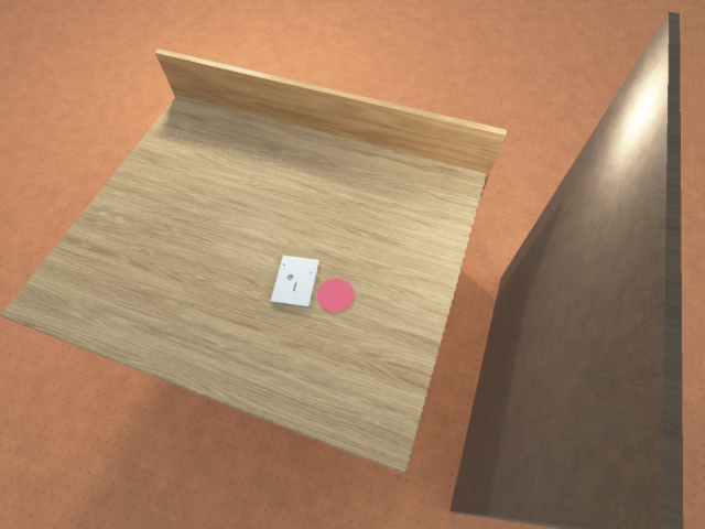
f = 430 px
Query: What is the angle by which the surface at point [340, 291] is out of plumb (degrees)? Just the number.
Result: 90
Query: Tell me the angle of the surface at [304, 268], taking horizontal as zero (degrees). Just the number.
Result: 1
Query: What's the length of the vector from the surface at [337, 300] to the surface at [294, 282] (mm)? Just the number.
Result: 126
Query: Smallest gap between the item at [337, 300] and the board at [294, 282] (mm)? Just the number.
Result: 14
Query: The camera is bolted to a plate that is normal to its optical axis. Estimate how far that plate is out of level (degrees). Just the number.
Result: 29
